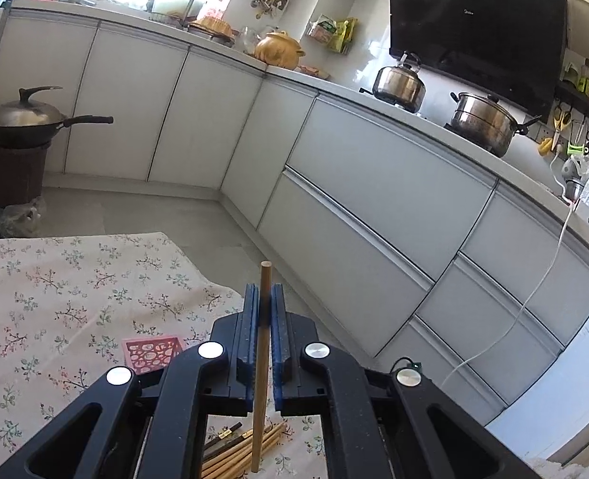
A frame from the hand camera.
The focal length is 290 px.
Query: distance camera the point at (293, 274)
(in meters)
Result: Its depth is about 1.16 meters.
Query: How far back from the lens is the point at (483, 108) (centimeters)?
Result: The camera is 78 centimeters from the point at (483, 108).
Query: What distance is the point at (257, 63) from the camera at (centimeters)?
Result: That's 117 centimeters.
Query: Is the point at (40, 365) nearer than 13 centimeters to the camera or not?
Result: No
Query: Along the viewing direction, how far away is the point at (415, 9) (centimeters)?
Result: About 99 centimeters from the camera.
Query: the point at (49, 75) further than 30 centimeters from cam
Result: Yes
